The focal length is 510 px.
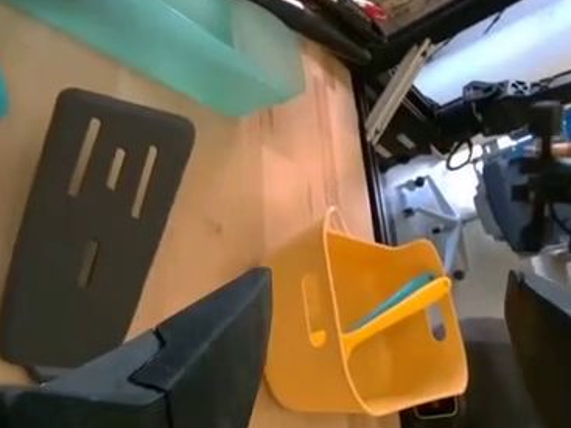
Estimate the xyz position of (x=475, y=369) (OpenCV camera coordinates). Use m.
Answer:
(0.197, 0.161, 0.505)

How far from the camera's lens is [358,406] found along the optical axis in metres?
0.33

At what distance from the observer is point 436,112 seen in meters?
0.85

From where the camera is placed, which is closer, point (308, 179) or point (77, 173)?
point (77, 173)

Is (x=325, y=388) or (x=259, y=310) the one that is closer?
(x=259, y=310)

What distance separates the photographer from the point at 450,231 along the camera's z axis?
2929 millimetres

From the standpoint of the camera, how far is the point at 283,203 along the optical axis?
0.46 meters

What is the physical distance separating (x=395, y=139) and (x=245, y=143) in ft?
1.39

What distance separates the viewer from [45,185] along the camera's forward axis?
259 millimetres

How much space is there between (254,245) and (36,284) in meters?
0.18

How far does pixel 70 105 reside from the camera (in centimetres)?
27.0

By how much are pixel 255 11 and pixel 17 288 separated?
0.911 feet

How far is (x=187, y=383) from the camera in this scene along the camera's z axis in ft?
0.21

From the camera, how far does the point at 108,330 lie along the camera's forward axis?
0.28m

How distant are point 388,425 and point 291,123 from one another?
0.31 m

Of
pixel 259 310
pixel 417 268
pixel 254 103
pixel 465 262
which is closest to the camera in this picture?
pixel 259 310

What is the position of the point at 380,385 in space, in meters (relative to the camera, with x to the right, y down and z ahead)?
(0.092, 0.163, 0.476)

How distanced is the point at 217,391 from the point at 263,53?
37.1cm

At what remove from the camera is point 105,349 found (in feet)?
0.91

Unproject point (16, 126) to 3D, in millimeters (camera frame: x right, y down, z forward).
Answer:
(-146, -48, 291)

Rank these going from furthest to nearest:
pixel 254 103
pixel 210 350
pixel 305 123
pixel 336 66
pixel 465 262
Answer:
pixel 465 262, pixel 336 66, pixel 305 123, pixel 254 103, pixel 210 350

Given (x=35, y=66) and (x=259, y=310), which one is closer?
(x=259, y=310)

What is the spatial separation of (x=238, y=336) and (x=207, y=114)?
1.173 feet
